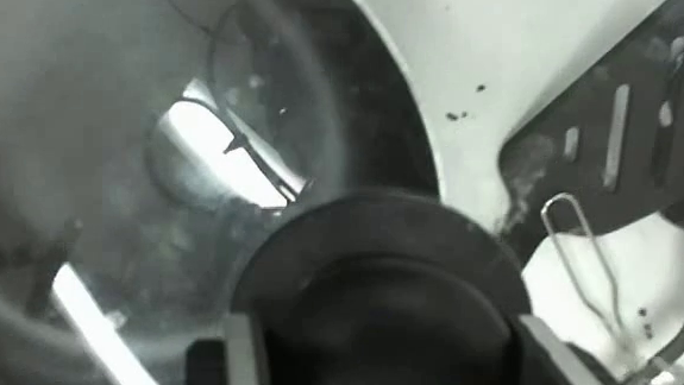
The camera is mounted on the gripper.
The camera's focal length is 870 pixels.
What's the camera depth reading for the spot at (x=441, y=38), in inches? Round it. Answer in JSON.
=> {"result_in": 15}
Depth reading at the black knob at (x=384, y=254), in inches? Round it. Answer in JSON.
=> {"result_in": 7}
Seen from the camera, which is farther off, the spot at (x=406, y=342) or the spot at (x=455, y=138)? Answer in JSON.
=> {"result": "spot at (x=455, y=138)"}
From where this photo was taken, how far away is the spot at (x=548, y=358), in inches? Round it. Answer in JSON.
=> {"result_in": 6}
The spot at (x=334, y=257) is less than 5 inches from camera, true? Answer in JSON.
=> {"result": false}
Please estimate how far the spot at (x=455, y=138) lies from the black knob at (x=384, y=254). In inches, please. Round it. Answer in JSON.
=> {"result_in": 9}
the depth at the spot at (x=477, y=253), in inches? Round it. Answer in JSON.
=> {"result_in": 7}
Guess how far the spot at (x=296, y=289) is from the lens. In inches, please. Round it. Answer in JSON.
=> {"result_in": 7}
